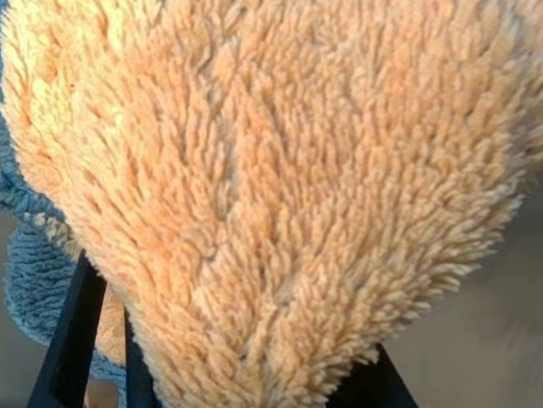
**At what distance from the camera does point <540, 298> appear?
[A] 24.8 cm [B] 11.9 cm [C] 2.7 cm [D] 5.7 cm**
[A]

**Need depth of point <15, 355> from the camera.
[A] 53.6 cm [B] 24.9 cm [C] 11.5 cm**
[A]

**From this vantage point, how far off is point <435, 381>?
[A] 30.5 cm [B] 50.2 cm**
[A]

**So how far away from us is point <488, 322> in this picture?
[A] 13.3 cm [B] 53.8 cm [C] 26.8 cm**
[C]

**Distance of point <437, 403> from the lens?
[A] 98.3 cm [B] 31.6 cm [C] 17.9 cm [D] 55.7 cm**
[B]

